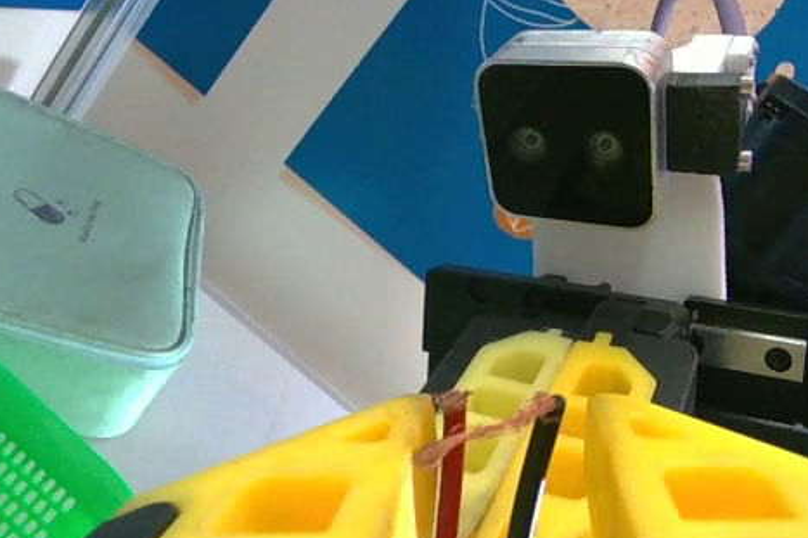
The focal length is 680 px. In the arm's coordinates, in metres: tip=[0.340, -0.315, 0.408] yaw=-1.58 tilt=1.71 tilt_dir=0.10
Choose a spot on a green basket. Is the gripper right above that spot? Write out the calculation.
Green basket: pixel (32, 488)
Going straight down, the gripper lands at: (429, 519)
Gap right in the picture ≈ -0.081 m
Gap up in the picture ≈ 0.218 m
Picture right, in the arm's axes = (cos(yaw), sin(yaw)) = (cos(-1.58), sin(-1.58)) = (-0.009, -1.000)
Picture up, in the arm's axes = (-sin(yaw), cos(yaw)) = (1.000, -0.009)
Move = gap right · picture right + gap up · picture up = -0.081 · (-0.009, -1.000) + 0.218 · (1.000, -0.009) = (0.219, 0.079) m
Target = tip + move = (0.340, -0.315) + (0.219, 0.079) = (0.559, -0.236) m
Distance to move = √(0.219² + 0.079²) = 0.233 m
Lined up (within 0.02 m)? 0.233 ≥ 0.02, so no
